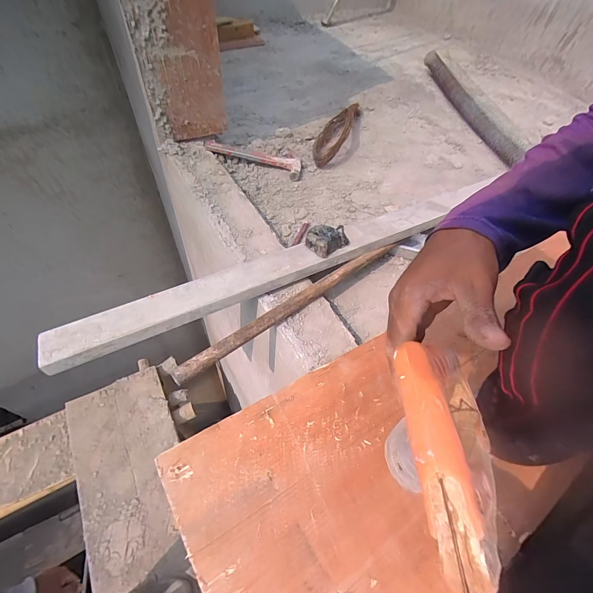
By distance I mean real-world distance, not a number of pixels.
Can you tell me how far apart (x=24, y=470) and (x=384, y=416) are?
5.685 feet

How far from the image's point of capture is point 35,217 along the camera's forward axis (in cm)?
122.1

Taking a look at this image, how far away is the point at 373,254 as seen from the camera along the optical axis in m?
0.711

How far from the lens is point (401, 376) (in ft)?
0.708

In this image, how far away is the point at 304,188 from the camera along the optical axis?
92.2cm

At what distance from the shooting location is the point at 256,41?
5.171 ft

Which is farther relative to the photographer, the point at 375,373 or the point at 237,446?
the point at 375,373

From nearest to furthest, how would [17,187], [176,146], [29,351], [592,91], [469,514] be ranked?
[469,514] < [176,146] < [17,187] < [592,91] < [29,351]

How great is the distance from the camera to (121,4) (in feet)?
2.337

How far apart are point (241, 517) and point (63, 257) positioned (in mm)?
1436

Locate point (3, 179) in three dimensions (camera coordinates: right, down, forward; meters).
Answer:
(-0.970, -0.386, 1.074)

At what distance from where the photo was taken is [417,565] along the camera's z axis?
398 millimetres

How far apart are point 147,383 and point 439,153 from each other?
1.671 metres

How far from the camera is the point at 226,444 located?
452mm

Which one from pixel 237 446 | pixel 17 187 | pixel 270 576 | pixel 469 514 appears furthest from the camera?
pixel 17 187

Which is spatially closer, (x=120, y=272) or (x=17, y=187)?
(x=17, y=187)

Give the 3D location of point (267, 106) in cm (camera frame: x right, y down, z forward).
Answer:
(-10.5, -70.3, 119.8)

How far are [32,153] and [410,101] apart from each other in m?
1.345

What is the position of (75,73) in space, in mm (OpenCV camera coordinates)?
(-660, -667, 972)

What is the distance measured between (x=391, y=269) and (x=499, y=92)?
1.134m

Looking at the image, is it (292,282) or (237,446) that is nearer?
(237,446)

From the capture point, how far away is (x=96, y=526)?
1328 mm

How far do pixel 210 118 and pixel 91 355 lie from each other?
72.5 cm
